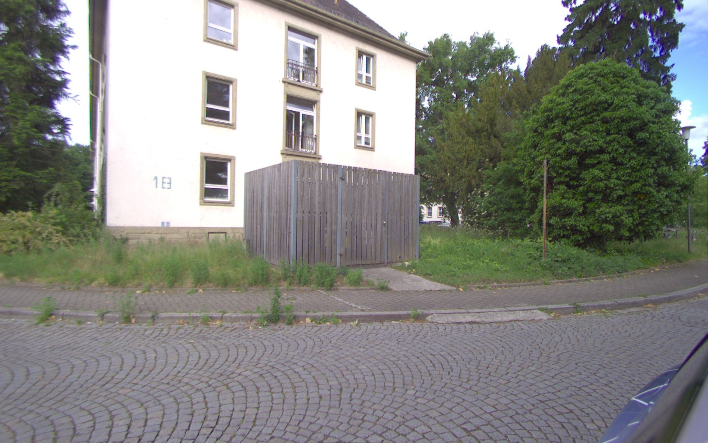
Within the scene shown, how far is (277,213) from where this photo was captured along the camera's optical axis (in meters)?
9.01

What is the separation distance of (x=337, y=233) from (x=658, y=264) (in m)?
10.9

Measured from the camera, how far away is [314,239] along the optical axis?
864 centimetres

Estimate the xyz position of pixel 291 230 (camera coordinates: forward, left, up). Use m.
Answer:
(8.37, 1.33, -0.29)

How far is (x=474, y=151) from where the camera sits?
23.0 m

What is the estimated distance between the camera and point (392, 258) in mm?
10049

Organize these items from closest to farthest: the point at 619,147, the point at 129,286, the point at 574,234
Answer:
the point at 129,286 < the point at 619,147 < the point at 574,234

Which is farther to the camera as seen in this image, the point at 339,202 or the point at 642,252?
the point at 642,252

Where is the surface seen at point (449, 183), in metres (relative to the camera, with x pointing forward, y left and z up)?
(23.98, -6.58, 2.13)

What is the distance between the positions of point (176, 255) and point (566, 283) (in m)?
8.79

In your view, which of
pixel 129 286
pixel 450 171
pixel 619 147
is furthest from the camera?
pixel 450 171

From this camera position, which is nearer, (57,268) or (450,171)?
(57,268)

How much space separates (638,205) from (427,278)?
844 cm

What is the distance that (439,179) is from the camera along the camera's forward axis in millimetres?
25277

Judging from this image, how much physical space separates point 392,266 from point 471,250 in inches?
92.6

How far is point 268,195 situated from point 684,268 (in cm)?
1338

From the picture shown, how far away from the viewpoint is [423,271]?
9063 mm

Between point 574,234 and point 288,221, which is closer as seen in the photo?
point 288,221

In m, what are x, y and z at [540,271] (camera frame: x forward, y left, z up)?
(8.92, -4.67, -1.27)

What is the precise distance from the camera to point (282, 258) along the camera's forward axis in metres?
8.74

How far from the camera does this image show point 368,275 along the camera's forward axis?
8279 mm

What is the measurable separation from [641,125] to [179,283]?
13.8 m

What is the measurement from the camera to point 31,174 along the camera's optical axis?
14.3 m
